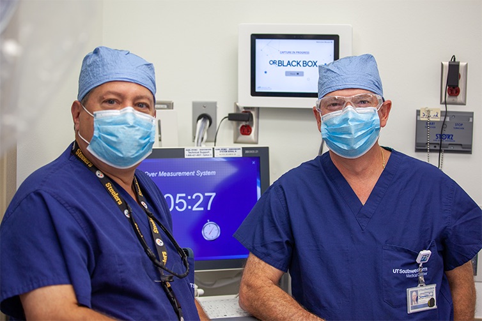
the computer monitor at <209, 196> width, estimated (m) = 0.34
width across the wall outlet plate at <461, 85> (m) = 0.08
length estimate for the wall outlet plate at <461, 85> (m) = 0.12
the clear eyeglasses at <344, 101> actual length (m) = 0.16
